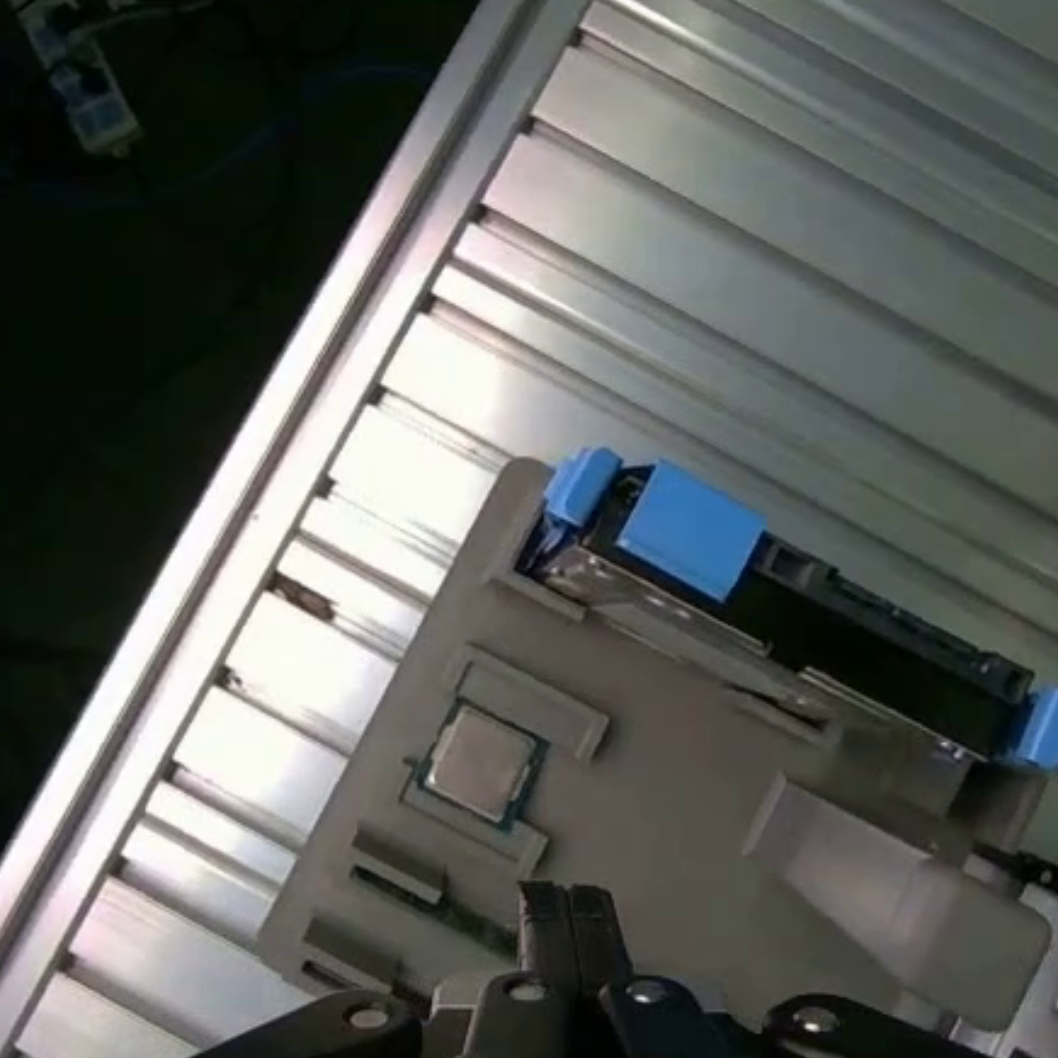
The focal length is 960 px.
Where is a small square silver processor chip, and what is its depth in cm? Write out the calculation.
Pixel: (481, 760)
Edges: (438, 742), (523, 785)
Apparent span = sqrt((523 - 438)^2 + (785 - 742)^2) = 95 px
Actual span: about 3.4 cm
Distance = focal length * actual span / apparent span = 960 * 3.4 / 95 = 34.4 cm
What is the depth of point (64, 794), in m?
0.351
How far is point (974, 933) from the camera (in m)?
0.212
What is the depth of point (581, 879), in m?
0.347
